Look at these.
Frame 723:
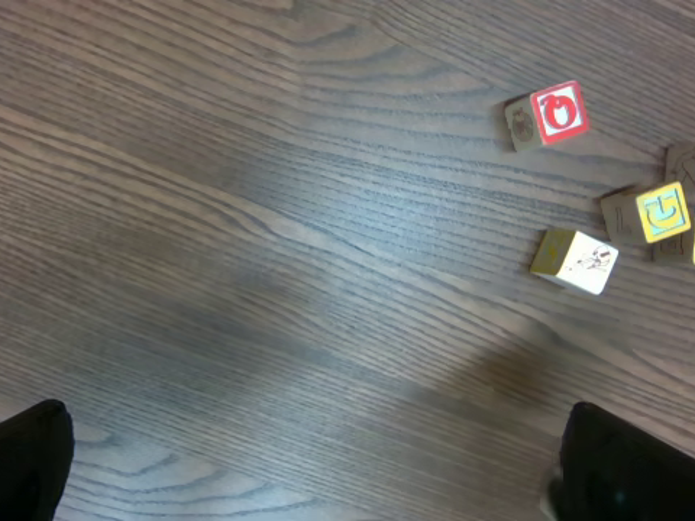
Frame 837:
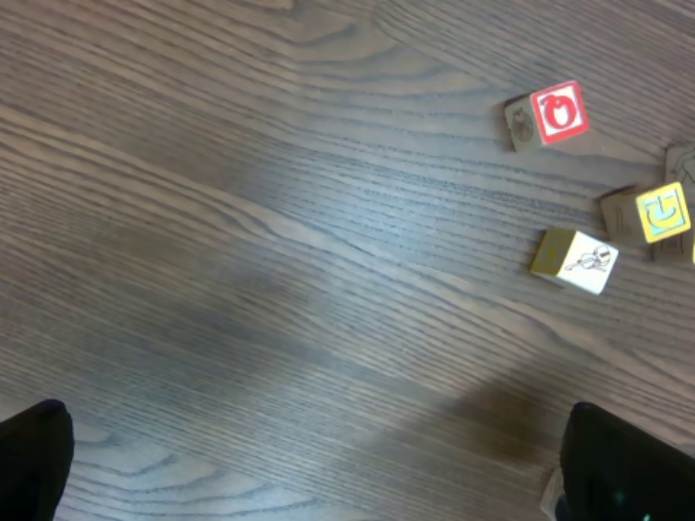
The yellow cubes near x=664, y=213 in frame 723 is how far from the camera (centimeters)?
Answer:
About 29.2 centimeters
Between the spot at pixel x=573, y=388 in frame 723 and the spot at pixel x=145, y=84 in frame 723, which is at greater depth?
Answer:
The spot at pixel x=573, y=388 in frame 723
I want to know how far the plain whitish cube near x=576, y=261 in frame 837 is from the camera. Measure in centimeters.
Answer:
About 28.4 centimeters
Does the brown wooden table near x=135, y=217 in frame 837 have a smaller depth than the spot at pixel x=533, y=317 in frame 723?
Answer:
Yep
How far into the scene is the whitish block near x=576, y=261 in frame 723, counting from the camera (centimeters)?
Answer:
About 28.4 centimeters
